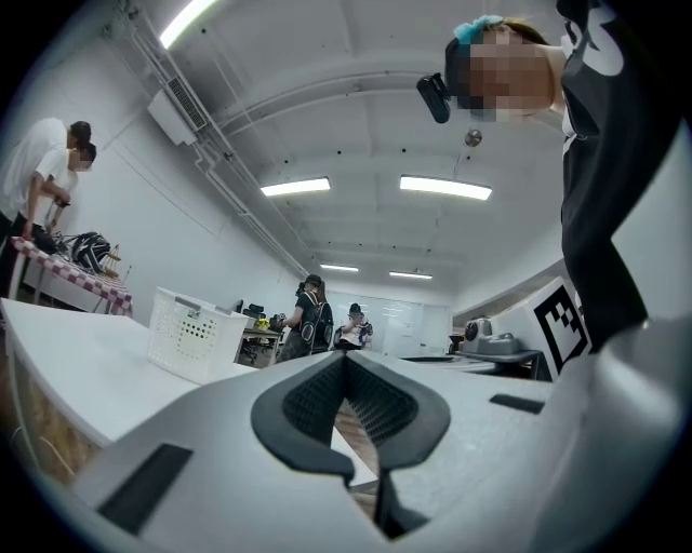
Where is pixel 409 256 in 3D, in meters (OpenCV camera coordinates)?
(1.960, -0.508, 4.768)

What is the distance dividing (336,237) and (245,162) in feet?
10.124

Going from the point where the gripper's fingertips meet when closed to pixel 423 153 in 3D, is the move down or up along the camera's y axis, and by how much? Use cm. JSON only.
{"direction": "up", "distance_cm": 190.3}

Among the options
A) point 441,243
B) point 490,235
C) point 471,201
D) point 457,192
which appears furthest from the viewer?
point 441,243

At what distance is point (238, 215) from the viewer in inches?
124.60

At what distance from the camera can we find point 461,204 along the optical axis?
2.722m

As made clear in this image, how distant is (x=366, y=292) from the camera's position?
5.546m

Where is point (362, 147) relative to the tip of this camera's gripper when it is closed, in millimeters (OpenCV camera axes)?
(272, -2042, 2081)

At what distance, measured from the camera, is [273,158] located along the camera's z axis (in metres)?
2.462

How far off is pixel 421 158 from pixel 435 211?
1.302 meters

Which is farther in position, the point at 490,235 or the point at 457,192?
the point at 490,235

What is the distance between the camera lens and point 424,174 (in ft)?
7.814

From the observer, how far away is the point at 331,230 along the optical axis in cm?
461.5

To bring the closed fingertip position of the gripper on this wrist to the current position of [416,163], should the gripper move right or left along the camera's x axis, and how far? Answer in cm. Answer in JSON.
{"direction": "right", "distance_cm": 116.2}

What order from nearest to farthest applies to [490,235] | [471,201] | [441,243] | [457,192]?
[457,192], [471,201], [490,235], [441,243]

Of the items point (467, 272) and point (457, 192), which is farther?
point (467, 272)

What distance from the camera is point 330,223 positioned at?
426.6 centimetres

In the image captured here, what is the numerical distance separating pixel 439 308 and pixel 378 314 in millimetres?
2012

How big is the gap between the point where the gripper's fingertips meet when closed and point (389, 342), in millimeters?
5295

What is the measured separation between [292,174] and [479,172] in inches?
134.37

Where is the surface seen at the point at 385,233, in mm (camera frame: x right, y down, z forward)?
(1089, -1062, 4254)

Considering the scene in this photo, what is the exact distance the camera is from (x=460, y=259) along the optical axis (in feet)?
14.358

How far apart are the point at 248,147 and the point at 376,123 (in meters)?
2.307

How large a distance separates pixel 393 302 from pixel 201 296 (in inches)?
202.57

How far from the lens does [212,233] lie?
2638 mm

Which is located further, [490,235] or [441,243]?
[441,243]

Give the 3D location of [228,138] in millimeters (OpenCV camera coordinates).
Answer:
(-2127, -2465, 2083)
